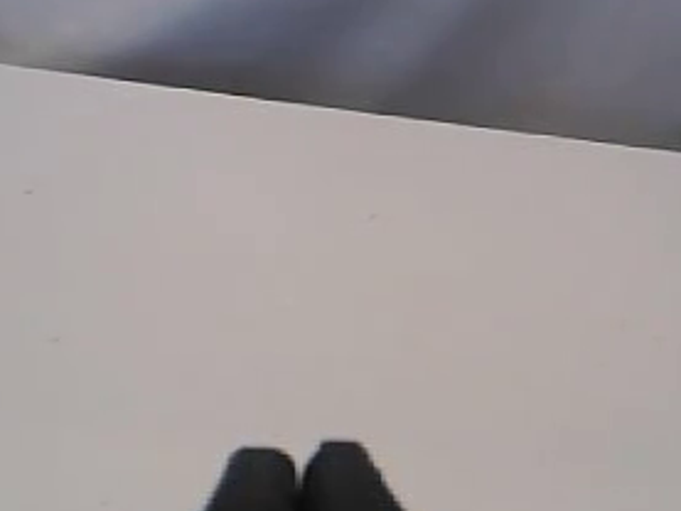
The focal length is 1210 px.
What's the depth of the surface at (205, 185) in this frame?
58.8 centimeters

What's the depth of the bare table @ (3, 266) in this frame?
50.1 centimeters

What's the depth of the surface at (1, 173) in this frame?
57.1 centimeters

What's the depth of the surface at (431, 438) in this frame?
44.6 centimeters

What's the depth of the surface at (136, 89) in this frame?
67.7 centimeters

